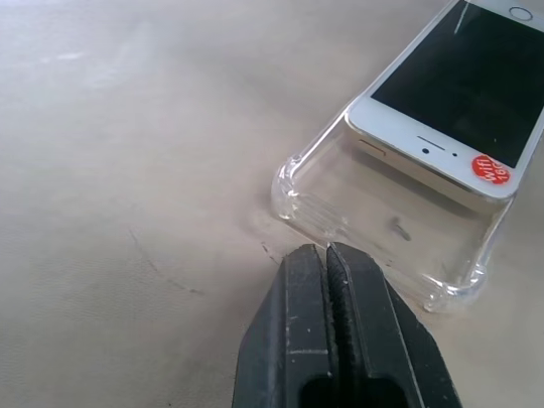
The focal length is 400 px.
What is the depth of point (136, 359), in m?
0.088
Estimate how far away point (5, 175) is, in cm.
10.8
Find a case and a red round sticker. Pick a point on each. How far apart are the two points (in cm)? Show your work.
Case: at (334, 191), depth ≈ 12.1 cm
Red round sticker: at (490, 170), depth ≈ 11.0 cm
Gap across the image ≈ 4.2 cm
Depth gap = 12.1 - 11.0 = 1.1 cm
Distance = √(gap across the image² + depth gap²) = √(4.2² + 1.1²) = 4.3 cm
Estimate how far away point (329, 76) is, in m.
0.146
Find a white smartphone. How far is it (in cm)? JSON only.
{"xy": [455, 113], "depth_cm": 12.3}
